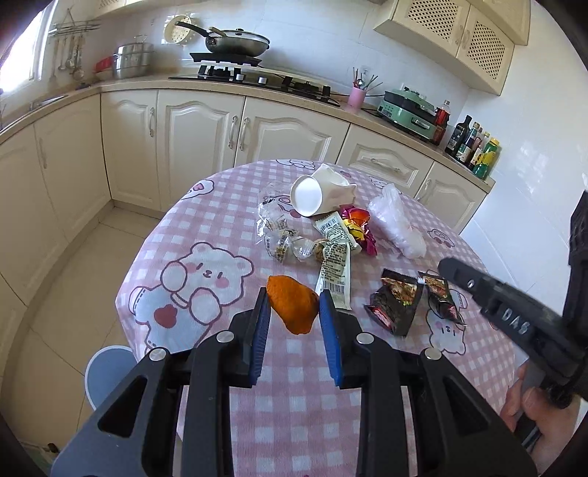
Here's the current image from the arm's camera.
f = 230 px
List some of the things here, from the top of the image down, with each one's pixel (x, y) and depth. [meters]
- pink utensil cup: [357, 97]; 1.006 m
- green electric cooker: [406, 109]; 0.799 m
- white paper cup: [323, 192]; 0.275 m
- clear plastic wrapper: [274, 207]; 0.265 m
- white plastic bag: [386, 210]; 0.284 m
- white barcode wrapper: [332, 227]; 0.273 m
- clear plastic wrapper: [278, 244]; 0.223 m
- clear plastic wrapper: [304, 249]; 0.223 m
- white barcode wrapper: [334, 276]; 0.226 m
- black snack wrapper: [441, 301]; 0.239 m
- black snack wrapper: [393, 306]; 0.208 m

